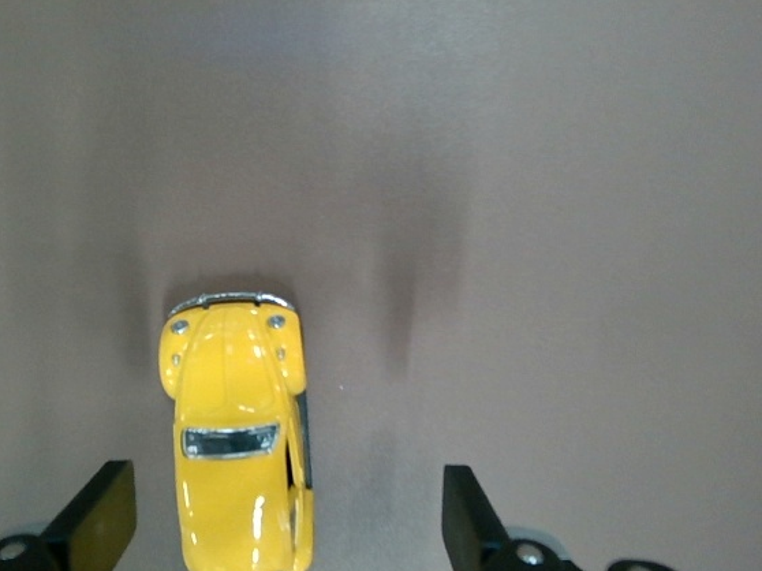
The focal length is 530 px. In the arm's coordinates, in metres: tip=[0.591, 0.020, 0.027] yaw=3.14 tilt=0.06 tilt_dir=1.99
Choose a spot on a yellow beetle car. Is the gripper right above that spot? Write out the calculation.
Yellow beetle car: at (232, 370)
Where the gripper would land: (294, 468)
Offset right in the image ~ -0.017 m
Offset up in the image ~ 0.034 m
Image right, in the arm's axes = (cos(yaw), sin(yaw)) = (cos(3.14), sin(3.14)) = (-1.000, 0.002)
Image up, in the arm's axes = (-sin(yaw), cos(yaw)) = (-0.002, -1.000)
Move = offset right * image right + offset up * image up = -0.017 * (-1.000, 0.002) + 0.034 * (-0.002, -1.000) = (0.017, -0.034) m
Goal = tip + move = (0.591, 0.020) + (0.017, -0.034) = (0.608, -0.014) m
Distance to move = sqrt(0.017**2 + (-0.034)**2) = 0.038 m
Lined up (within 0.02 m)? 0.038 >= 0.02, so no
